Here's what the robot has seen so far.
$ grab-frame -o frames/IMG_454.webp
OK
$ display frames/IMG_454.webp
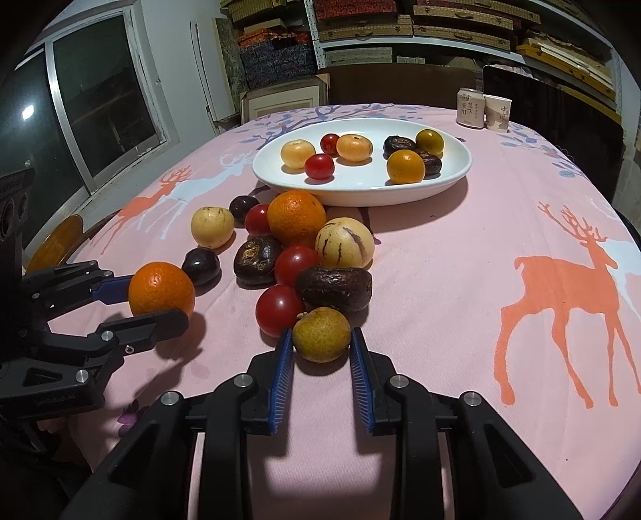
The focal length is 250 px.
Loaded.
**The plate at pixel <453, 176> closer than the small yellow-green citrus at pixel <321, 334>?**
no

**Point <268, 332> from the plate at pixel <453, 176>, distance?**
They're about 18.7 cm apart.

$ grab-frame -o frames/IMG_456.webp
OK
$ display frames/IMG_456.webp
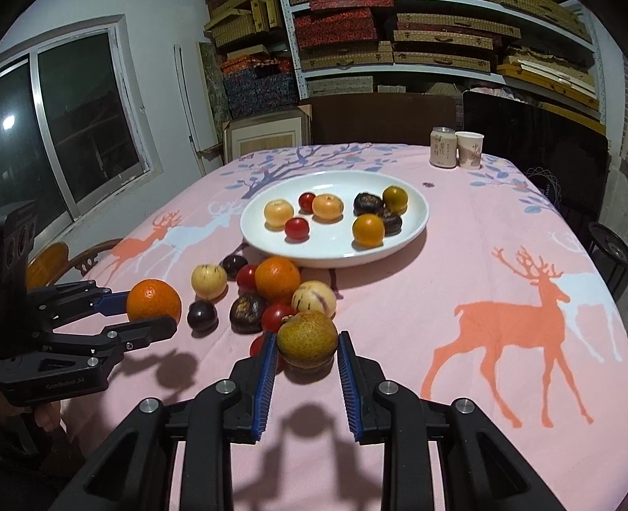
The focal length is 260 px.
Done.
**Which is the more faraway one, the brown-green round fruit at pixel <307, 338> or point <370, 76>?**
Point <370, 76> is the farther one.

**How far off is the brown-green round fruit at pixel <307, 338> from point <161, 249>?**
Somewhere around 37.6 cm.

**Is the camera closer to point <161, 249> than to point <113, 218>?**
yes

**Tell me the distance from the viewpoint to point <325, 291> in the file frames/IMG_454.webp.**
About 12.5 cm.

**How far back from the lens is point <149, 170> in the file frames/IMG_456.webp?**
About 129.4 cm from the camera.

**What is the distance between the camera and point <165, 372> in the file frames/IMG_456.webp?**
The camera is 19.9 cm from point <165, 372> in the file frames/IMG_456.webp.

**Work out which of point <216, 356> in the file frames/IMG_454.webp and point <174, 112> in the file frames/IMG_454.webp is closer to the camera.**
That's point <216, 356> in the file frames/IMG_454.webp.

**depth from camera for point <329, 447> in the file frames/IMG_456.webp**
Point <329, 447> in the file frames/IMG_456.webp sits about 13.7 cm away.

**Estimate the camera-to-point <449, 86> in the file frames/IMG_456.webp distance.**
It's roughly 105.9 cm from the lens.

